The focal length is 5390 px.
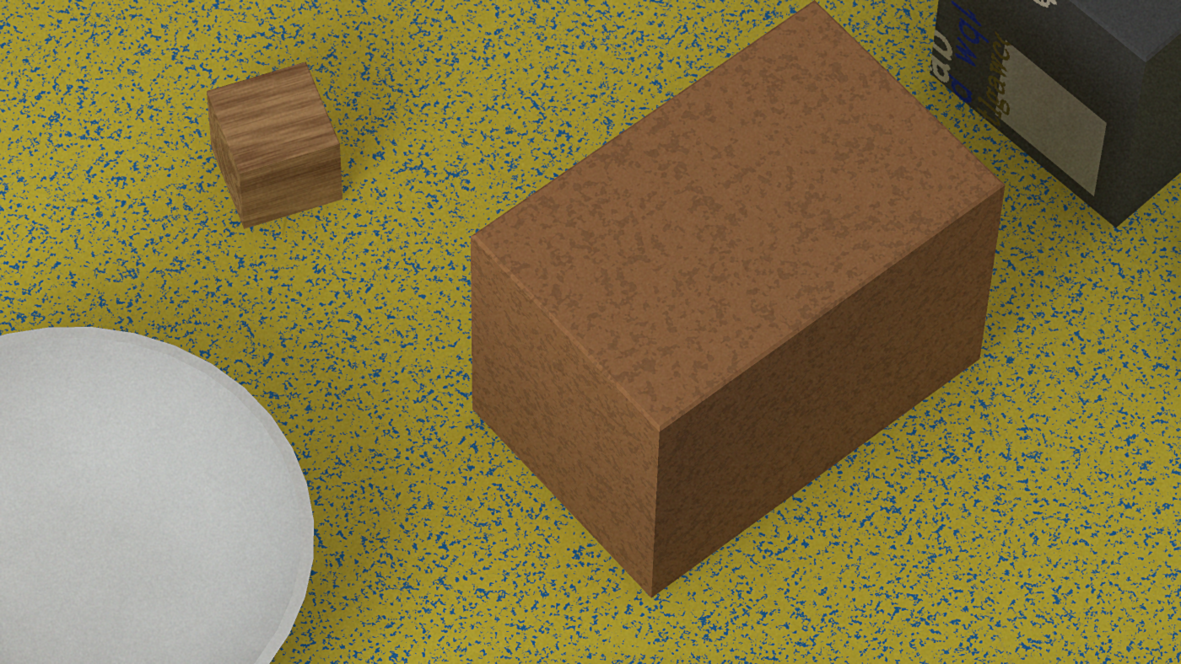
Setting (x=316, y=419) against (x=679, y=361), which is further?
(x=316, y=419)

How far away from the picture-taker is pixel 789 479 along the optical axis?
4.289 ft

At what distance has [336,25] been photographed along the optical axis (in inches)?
54.64

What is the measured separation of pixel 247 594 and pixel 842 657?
14.3cm

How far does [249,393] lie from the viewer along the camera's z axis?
4.235 feet

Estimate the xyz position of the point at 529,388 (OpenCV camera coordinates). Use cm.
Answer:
(-1.5, 1.3, 128.6)

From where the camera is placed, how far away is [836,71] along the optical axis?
4.214ft

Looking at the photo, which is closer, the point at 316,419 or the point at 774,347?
the point at 774,347

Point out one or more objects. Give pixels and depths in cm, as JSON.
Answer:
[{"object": "box", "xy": [732, 296], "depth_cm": 125.1}]

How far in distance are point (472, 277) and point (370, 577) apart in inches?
3.23

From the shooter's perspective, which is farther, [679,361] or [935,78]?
[935,78]

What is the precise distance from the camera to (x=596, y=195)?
1.265 meters

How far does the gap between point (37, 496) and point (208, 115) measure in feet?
0.366

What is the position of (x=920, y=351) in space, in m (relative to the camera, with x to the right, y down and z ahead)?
(0.080, 0.005, 1.307)

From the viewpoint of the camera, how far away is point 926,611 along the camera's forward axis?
4.268ft

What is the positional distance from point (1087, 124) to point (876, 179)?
0.290 ft

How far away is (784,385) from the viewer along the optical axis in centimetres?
126.4

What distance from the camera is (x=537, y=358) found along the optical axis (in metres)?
1.270
